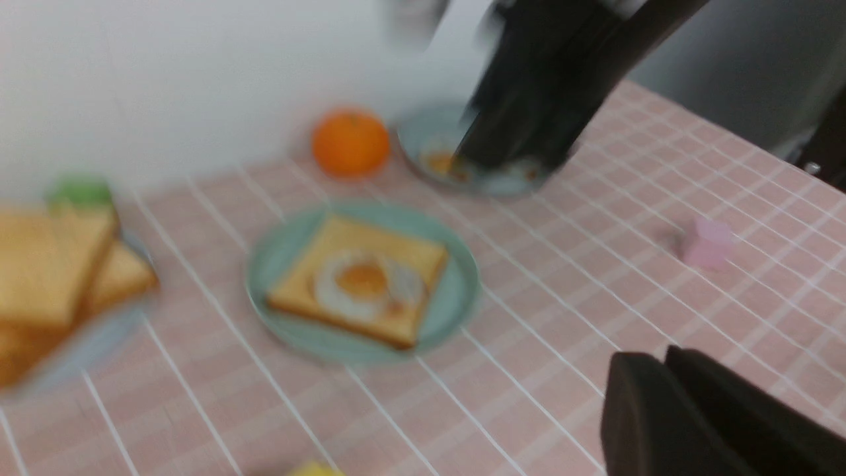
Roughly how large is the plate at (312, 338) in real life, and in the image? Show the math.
True span ≈ 18.7 cm
Edge pixels: (246, 282), (480, 282)
Span in the image = 480 − 246 = 234 px
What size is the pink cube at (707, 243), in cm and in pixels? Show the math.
True span ≈ 4.6 cm
Edge pixels: (701, 267), (713, 220)
Span in the image = √((713 − 701)² + (267 − 220)²) = 49 px
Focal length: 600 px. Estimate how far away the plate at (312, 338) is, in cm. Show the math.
Depth = focal length × true span / span in the image = 600 × 18.7 / 234 = 47.9 cm
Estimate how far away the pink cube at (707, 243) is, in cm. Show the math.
Depth = focal length × true span / span in the image = 600 × 4.6 / 49 = 56.3 cm
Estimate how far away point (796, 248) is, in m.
0.647
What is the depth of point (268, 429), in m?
0.378
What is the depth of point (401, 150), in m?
0.664
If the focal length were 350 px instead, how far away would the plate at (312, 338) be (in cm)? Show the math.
Depth = focal length × true span / span in the image = 350 × 18.7 / 234 = 28.0 cm
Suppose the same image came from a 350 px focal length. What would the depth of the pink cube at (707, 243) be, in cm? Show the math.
Depth = focal length × true span / span in the image = 350 × 4.6 / 49 = 32.9 cm
